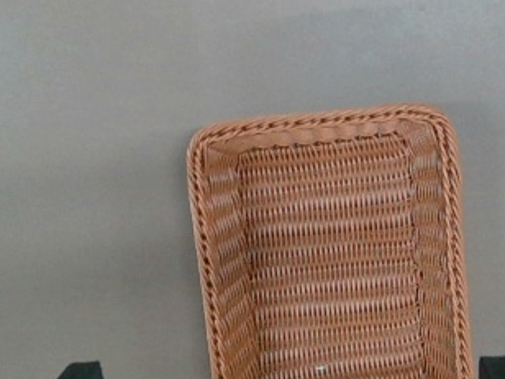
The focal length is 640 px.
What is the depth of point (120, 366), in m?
0.653
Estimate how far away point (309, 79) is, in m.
0.619
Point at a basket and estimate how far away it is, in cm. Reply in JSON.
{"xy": [328, 227], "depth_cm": 63.6}
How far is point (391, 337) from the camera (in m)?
0.650
